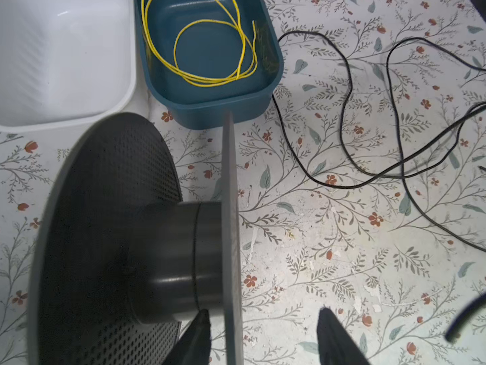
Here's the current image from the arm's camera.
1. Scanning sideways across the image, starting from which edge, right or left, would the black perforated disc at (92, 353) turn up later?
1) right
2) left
1) right
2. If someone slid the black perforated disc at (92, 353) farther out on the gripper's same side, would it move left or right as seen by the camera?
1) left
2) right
1) left
